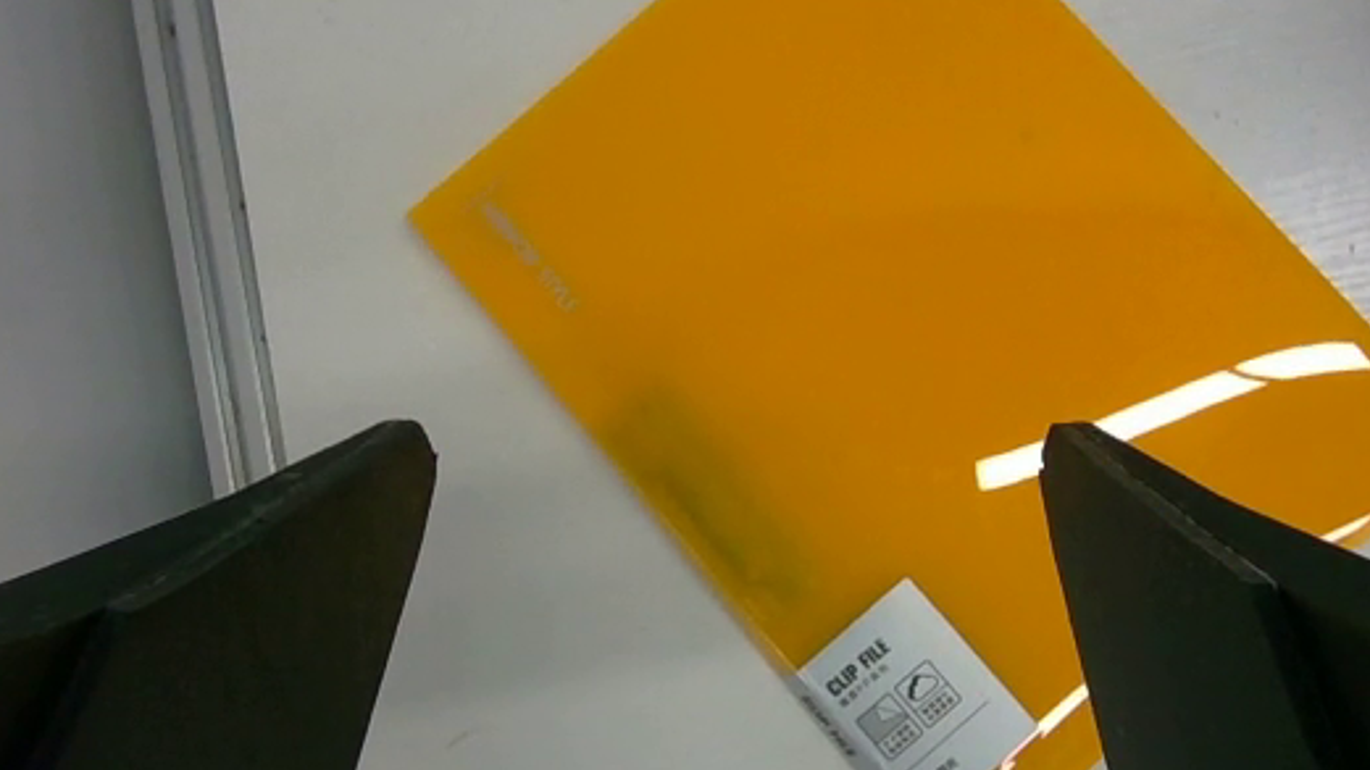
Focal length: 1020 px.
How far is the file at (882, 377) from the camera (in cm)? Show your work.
Real size ~ 23.8 cm
Edge pixels: (681, 551), (1176, 126)
Size in the image = sqrt((1176 - 681)**2 + (551 - 126)**2) = 652 px
Distance = focal length * real size / size in the image = 1020 * 23.8 / 652 = 37.2 cm
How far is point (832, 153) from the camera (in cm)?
37.9
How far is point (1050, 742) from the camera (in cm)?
36.1
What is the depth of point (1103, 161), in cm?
36.8
